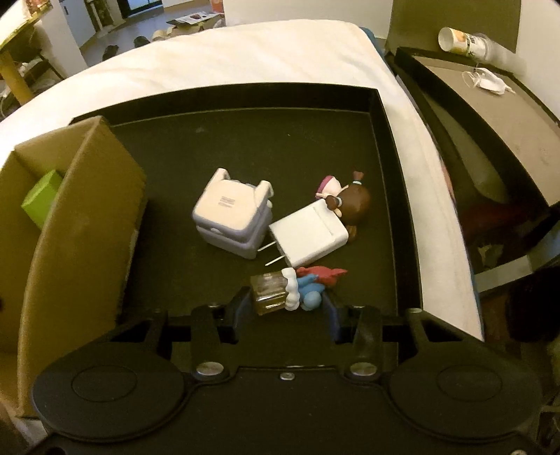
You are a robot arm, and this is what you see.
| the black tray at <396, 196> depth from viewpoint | 7.4 in |
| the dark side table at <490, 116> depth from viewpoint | 11.5 in |
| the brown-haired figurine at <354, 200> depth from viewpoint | 6.8 in |
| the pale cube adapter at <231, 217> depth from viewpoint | 6.0 in |
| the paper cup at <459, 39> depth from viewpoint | 13.0 in |
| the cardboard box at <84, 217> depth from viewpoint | 4.9 in |
